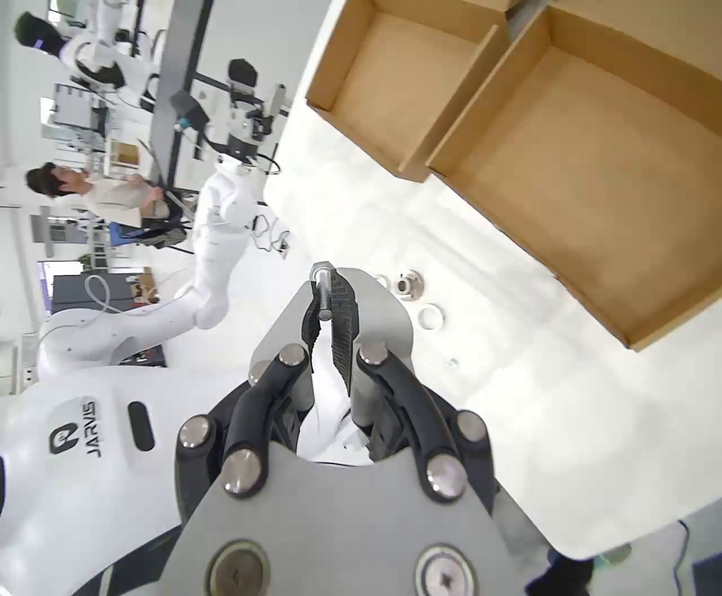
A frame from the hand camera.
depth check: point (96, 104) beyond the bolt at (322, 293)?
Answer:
Yes
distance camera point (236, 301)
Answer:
262.0 cm
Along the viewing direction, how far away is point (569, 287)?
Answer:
28.6 cm
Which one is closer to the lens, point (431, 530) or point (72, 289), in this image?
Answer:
Point (431, 530)
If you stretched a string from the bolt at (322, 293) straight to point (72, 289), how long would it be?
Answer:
434.2 cm
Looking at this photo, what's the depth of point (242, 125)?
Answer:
46.1 cm
